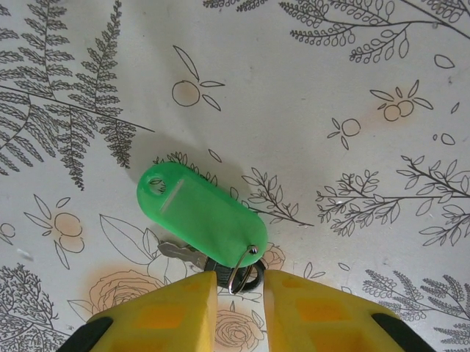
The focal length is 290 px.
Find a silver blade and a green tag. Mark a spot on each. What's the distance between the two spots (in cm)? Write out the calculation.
Silver blade: at (185, 253), depth ≈ 10.8 cm
Green tag: at (189, 207), depth ≈ 9.7 cm
Offset across the image ≈ 1.9 cm
Depth offset = 10.8 − 9.7 = 1.1 cm
Distance = √(offset across the image² + depth offset²) = √(1.9² + 1.1²) = 2.2 cm
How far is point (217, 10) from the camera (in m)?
0.08
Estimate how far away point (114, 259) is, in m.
0.11
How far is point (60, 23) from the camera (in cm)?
8.2
